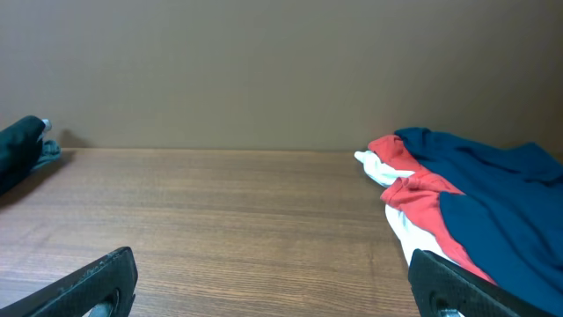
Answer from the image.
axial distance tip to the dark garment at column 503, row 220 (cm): 19.9
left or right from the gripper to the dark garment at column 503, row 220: right
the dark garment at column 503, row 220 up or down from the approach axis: down
